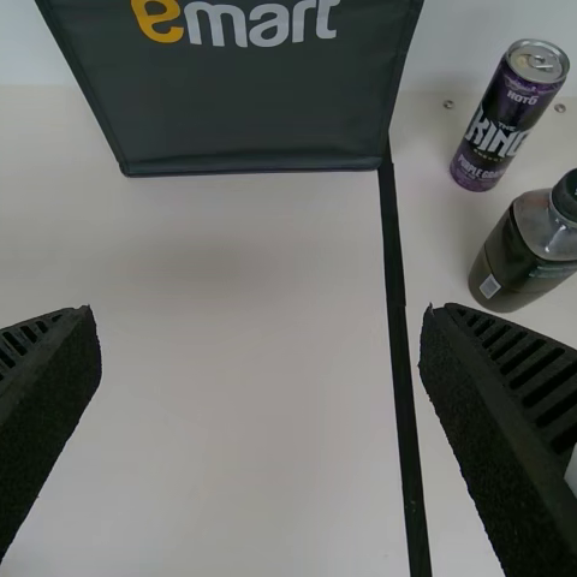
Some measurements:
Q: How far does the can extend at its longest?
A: 155 mm
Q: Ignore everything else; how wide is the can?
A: 52 mm
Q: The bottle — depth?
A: 354 mm
